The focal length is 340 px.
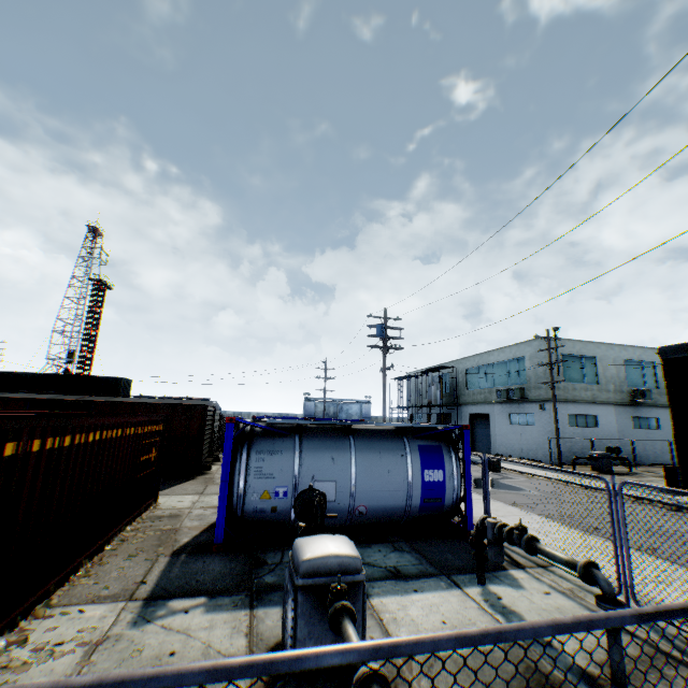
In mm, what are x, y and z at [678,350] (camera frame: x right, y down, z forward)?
(16335, 341, 16781)

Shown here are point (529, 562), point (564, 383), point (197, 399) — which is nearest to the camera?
point (529, 562)

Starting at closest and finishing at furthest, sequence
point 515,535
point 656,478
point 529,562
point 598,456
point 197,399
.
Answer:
point 515,535 < point 529,562 < point 197,399 < point 656,478 < point 598,456

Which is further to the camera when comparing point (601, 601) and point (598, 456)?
point (598, 456)

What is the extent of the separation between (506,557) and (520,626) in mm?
8070

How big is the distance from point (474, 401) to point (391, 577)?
31.6m

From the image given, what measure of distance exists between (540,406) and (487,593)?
2479cm

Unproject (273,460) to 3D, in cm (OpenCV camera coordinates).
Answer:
(-180, 297, 877)

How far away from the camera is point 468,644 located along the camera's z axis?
155cm

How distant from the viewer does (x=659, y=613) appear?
1.82 metres

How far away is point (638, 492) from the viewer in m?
16.6

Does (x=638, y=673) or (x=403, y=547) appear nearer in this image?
(x=638, y=673)

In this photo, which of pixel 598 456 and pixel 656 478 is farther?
pixel 598 456

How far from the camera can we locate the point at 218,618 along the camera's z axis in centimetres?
534

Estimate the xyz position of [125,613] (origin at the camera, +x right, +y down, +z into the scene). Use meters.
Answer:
(-3.43, 4.23, 5.40)

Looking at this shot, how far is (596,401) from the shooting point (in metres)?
27.9

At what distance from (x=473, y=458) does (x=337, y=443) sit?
24198mm

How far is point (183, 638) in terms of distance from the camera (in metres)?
4.86

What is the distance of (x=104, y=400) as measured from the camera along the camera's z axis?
1666 cm

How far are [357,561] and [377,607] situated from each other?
6.61 feet

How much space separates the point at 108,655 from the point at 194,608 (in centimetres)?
131

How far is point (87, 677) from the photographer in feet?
4.03

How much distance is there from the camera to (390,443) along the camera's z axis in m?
9.77
